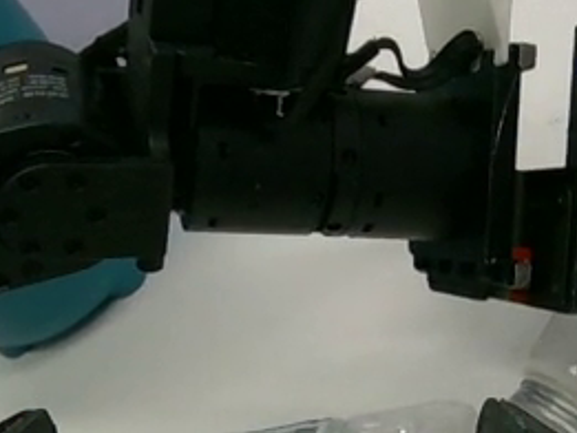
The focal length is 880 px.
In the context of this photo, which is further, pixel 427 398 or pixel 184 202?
pixel 427 398

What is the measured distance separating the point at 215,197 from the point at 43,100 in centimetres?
6.2

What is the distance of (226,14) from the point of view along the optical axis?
0.273m

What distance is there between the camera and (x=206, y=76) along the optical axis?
27.8cm

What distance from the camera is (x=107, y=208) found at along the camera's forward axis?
279 mm

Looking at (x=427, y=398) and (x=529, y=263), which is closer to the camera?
(x=529, y=263)

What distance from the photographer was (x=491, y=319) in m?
0.478

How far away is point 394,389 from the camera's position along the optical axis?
0.480m

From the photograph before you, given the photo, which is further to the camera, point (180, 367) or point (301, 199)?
point (180, 367)

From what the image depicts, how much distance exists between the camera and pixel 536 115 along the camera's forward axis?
0.575 meters

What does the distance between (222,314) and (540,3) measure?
32.3cm

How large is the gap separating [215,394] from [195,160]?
0.295 metres

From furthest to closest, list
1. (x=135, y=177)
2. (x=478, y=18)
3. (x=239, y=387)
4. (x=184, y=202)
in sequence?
1. (x=239, y=387)
2. (x=478, y=18)
3. (x=184, y=202)
4. (x=135, y=177)

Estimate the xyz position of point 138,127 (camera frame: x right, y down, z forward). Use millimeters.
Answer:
(-48, -28, 283)

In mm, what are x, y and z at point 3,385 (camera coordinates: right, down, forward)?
(-225, 133, 679)

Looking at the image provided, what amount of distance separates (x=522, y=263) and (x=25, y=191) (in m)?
0.170

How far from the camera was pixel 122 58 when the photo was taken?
0.304m

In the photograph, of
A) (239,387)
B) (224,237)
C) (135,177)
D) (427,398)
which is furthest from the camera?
(224,237)

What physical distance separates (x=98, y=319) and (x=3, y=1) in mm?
239

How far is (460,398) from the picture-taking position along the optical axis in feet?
1.489

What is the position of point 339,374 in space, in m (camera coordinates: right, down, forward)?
(0.030, 0.093, 0.509)

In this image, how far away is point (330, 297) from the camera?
0.556 meters

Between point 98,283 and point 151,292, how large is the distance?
0.040m
